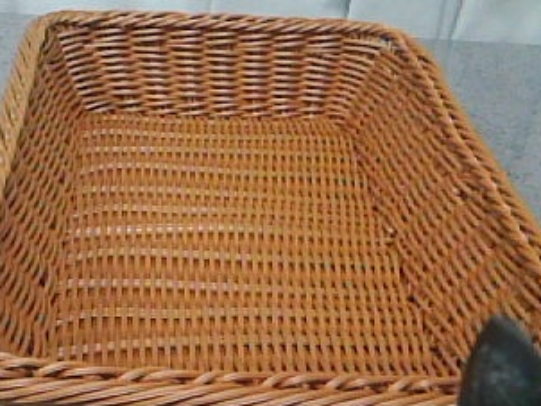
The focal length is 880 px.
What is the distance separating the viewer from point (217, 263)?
433 mm

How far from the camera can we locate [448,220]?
0.431 metres

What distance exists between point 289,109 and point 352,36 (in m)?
0.060

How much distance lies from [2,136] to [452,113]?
9.23 inches

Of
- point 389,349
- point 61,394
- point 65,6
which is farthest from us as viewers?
point 65,6

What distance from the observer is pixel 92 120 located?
54.2 centimetres

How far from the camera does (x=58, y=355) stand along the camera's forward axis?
0.361 meters

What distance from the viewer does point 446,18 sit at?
76.8 centimetres

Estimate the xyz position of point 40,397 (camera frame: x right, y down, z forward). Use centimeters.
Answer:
(-7.1, 6.1, 26.7)

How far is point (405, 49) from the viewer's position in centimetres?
54.5

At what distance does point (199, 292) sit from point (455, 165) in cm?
14.3

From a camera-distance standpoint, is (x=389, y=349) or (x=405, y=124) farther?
(x=405, y=124)

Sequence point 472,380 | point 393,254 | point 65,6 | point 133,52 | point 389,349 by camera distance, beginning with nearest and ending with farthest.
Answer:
point 472,380 < point 389,349 < point 393,254 < point 133,52 < point 65,6

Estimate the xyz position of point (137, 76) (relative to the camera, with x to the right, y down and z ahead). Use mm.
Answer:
(-85, -81, 555)

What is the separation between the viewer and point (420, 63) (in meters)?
0.528

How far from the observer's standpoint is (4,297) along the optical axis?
1.113ft

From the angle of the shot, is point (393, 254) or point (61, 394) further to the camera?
point (393, 254)

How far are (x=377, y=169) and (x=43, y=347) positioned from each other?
0.233 m

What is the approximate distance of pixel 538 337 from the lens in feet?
1.148

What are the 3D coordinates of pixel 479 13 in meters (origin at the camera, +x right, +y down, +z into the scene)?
(0.176, -0.161, 0.769)

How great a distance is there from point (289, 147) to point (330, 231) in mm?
90

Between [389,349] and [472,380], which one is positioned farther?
[389,349]

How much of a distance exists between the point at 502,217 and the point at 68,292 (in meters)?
0.198
